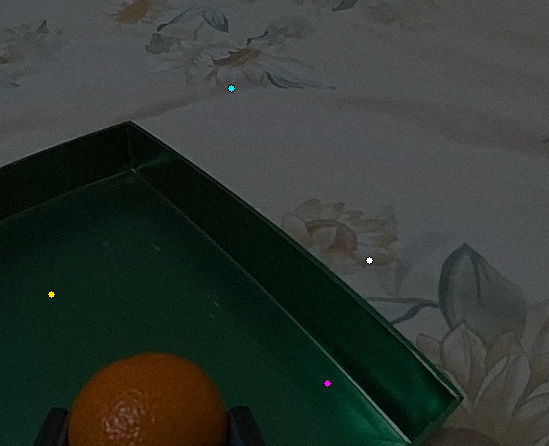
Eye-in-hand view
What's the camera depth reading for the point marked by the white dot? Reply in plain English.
The distance between the lens and the point marked by the white dot is 19 centimeters.
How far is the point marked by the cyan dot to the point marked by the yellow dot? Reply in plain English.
Going straight from the point marked by the cyan dot to the point marked by the yellow dot covers 21 centimeters.
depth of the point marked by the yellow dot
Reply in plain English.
The estimated depth of the point marked by the yellow dot from the camera is 17 centimeters.
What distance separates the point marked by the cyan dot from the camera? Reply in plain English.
From the viewpoint of this photo, the point marked by the cyan dot is 32 centimeters away.
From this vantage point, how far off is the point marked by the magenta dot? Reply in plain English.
The depth of the point marked by the magenta dot is 15 centimeters.
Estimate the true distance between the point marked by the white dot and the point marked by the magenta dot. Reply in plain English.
The distance from the point marked by the white dot to the point marked by the magenta dot is 6 centimeters.
